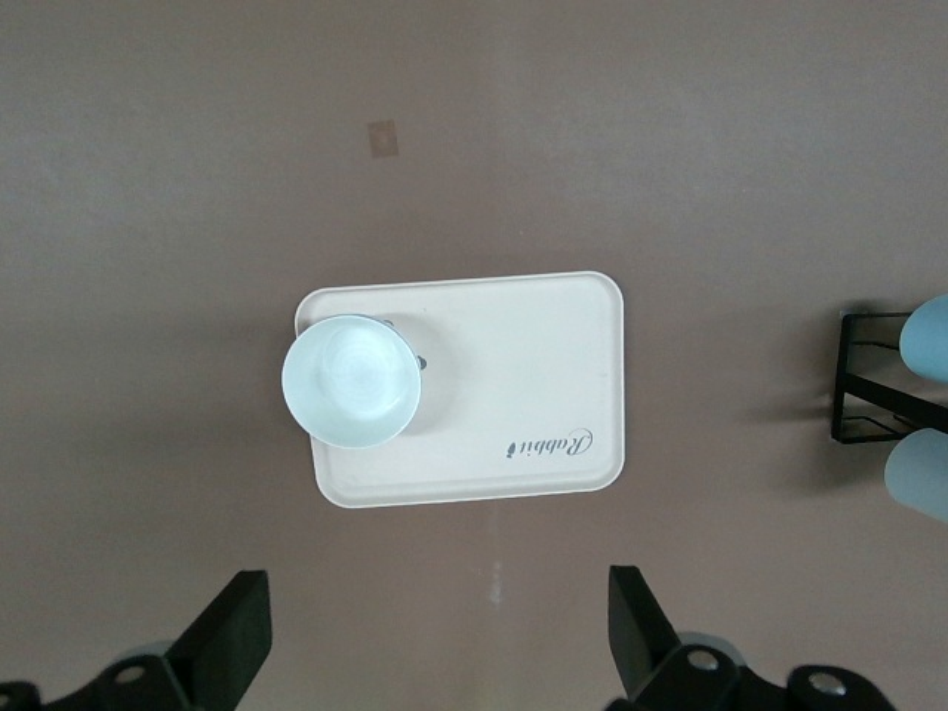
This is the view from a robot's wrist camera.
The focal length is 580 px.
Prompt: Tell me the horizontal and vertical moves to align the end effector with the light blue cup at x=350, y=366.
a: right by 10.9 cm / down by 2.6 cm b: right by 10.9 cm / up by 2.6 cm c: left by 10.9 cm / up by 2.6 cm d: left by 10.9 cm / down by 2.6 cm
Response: c

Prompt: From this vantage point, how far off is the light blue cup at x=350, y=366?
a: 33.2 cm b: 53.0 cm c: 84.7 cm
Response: b

